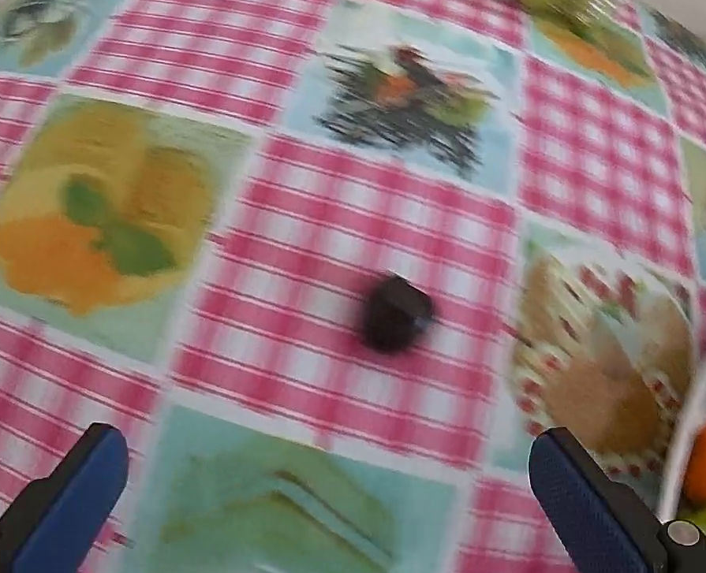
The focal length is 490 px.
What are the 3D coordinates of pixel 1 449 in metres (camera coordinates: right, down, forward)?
(-0.135, 0.064, 0.143)

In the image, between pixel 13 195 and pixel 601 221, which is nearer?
pixel 13 195

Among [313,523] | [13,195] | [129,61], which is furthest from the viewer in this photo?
[129,61]

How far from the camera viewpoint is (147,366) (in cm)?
16.9

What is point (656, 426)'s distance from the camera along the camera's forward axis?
19.3cm

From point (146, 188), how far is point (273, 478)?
13.3 centimetres

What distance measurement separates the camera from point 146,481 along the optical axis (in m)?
0.152

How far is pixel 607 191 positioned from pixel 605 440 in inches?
5.33

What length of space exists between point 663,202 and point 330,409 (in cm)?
23.1

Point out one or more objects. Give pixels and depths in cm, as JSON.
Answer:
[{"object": "checked tablecloth", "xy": [230, 46], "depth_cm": 23.6}, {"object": "dark plum", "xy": [396, 316], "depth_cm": 17.1}]

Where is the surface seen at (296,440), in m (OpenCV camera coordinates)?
(-0.020, 0.056, 0.168)

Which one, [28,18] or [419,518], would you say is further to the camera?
[28,18]

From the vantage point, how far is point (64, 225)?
18.4 cm

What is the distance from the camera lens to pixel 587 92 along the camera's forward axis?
0.270 metres

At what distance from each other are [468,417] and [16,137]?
0.253 metres

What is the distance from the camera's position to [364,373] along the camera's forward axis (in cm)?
18.2

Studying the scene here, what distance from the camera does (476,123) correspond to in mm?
241

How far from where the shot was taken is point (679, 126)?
0.279m
